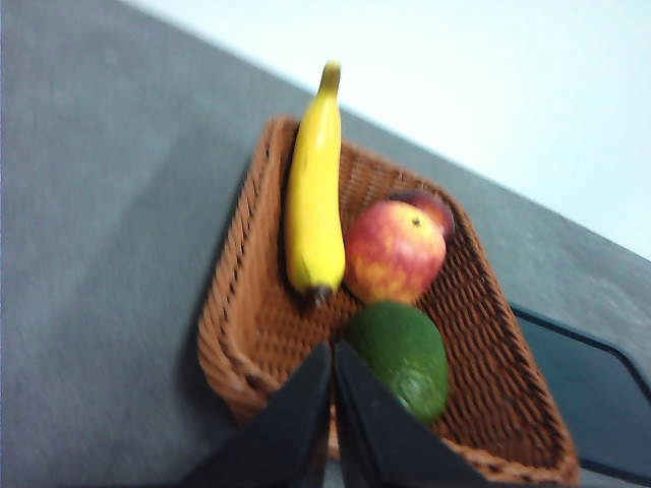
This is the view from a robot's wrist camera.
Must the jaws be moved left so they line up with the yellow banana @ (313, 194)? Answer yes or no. Yes.
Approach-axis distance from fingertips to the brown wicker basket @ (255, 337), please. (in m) 0.120 m.
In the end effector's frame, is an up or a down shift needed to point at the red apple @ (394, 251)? Down.
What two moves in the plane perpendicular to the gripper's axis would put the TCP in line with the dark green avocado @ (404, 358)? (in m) 0.034 m right, 0.062 m down.
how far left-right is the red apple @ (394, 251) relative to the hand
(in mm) 39 mm right.
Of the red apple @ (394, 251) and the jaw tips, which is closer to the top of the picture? The red apple @ (394, 251).
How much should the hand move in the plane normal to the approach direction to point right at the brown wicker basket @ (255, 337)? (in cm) 4.4 cm left, 6.9 cm down.
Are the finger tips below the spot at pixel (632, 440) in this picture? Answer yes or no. No.
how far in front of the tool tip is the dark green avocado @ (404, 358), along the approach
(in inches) 3.5 in.
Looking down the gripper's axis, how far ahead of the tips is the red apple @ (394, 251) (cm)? 17.4 cm.
